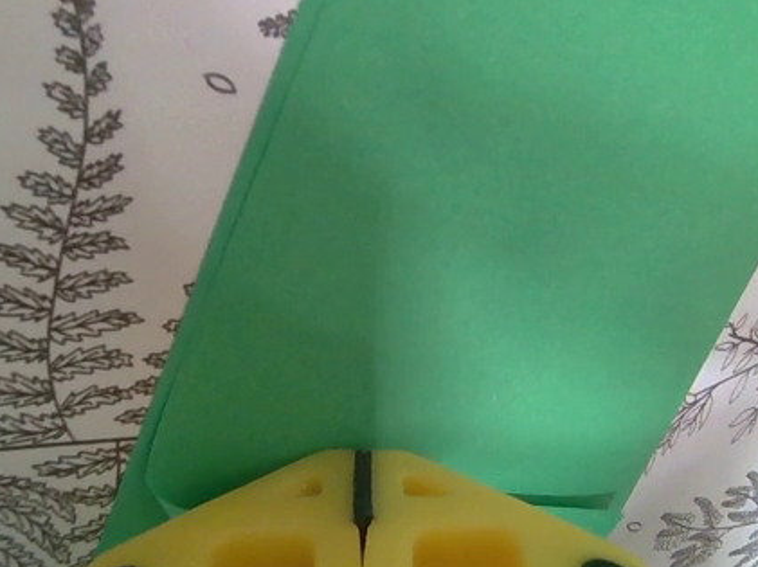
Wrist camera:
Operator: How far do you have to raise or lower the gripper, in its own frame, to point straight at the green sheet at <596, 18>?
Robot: It's 5.7 cm up in the gripper's frame.
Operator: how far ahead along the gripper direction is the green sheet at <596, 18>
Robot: 1.9 cm ahead.
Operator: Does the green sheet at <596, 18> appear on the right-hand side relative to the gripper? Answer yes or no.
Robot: Yes.
